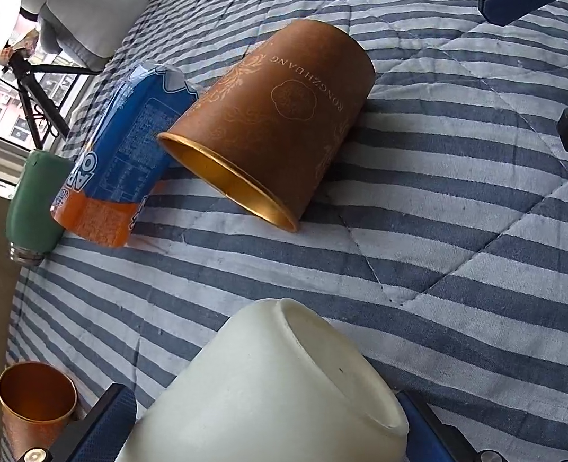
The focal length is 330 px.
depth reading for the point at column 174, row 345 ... 6.7 inches
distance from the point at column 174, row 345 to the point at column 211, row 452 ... 4.5 inches
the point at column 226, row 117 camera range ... 4.3 inches
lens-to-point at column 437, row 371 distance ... 4.1 inches
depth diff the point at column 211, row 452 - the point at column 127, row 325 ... -5.2 inches
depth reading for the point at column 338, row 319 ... 5.1 inches
